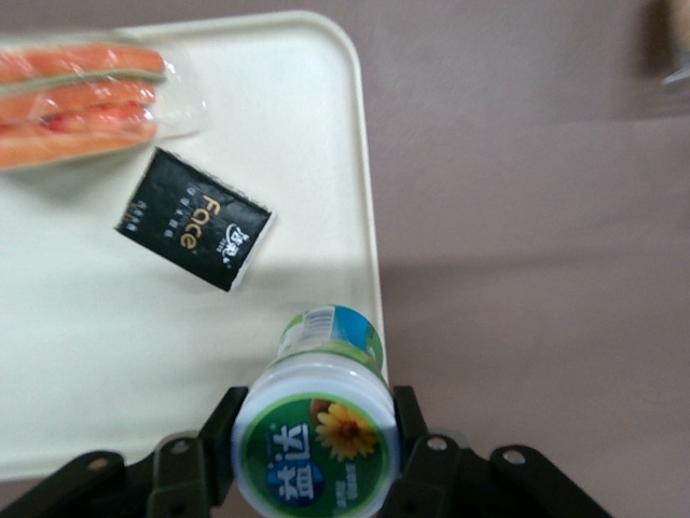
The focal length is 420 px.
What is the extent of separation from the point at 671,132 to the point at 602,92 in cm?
5.1

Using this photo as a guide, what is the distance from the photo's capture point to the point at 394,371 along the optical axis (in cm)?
28.1

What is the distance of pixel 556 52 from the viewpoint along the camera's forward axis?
24.8cm

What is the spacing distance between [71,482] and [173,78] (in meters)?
0.22

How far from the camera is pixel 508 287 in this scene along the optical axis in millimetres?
272

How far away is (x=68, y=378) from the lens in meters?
0.28

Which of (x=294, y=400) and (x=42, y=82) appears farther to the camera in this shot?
(x=42, y=82)

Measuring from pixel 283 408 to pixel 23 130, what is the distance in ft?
0.55

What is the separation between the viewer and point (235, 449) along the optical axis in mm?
126

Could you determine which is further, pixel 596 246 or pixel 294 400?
pixel 596 246

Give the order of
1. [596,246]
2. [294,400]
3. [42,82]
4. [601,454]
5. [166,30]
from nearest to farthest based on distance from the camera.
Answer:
[294,400] < [42,82] < [166,30] < [596,246] < [601,454]

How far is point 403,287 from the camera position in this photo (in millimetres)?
272

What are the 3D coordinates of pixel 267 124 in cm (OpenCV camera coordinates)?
(-5.0, -8.2, 25.2)

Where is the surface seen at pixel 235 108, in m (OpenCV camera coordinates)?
(-0.069, -0.091, 0.250)

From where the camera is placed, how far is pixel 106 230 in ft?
0.86

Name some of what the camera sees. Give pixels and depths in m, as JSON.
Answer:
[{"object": "green gum", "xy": [316, 437], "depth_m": 0.127}, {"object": "packet", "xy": [194, 219], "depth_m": 0.231}, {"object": "tray", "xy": [128, 355], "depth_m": 0.275}]

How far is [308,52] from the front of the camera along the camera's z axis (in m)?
0.24

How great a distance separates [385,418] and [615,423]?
0.25 m
